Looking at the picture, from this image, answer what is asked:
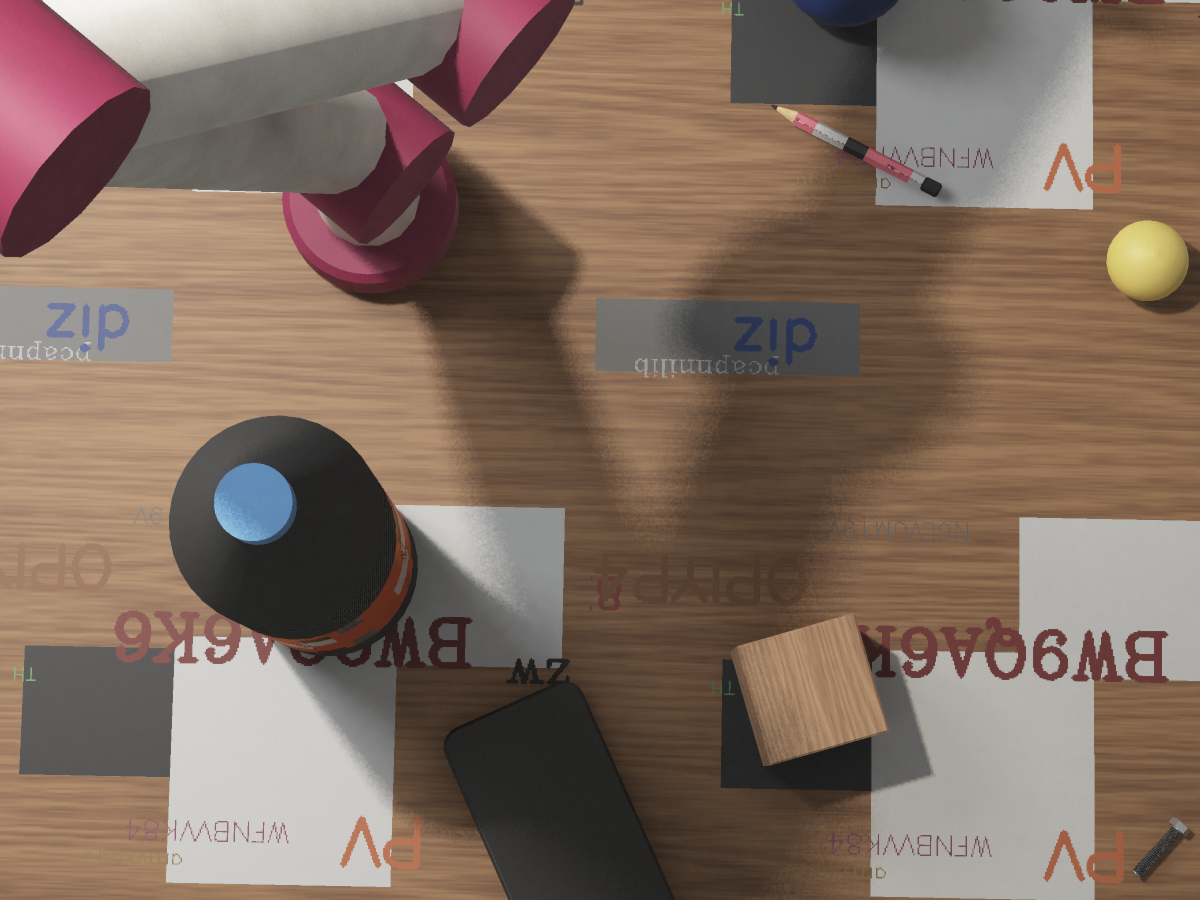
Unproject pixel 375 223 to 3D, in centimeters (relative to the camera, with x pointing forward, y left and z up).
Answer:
(121.7, 9.9, 10.0)

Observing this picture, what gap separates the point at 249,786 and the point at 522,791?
0.13 m

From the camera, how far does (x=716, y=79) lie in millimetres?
1388

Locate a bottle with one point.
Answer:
(293, 536)

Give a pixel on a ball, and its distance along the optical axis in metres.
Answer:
(1147, 260), 1.338 metres

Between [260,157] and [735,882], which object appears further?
[735,882]

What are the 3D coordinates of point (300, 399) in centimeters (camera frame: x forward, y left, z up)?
(136.7, 14.9, 2.5)

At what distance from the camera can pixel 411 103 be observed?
1.21 meters

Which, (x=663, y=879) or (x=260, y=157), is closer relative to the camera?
(x=260, y=157)

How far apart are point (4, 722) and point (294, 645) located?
0.18 meters

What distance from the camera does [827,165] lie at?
138.3cm

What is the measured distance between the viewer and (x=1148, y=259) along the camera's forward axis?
133.8 cm

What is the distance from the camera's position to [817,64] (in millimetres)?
1389

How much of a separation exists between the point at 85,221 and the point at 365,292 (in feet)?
0.48

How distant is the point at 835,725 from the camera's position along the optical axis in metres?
1.29

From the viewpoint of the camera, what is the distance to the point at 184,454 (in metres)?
1.36

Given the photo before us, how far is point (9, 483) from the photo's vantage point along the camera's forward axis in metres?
1.36

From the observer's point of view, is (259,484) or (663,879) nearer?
(259,484)

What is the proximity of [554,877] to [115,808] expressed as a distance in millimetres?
217
